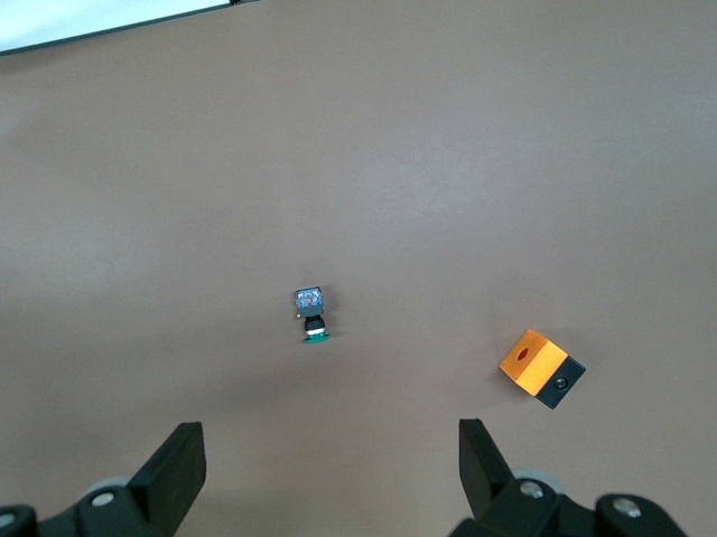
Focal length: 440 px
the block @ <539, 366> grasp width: 91 millimeters
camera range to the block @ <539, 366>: 568 millimeters
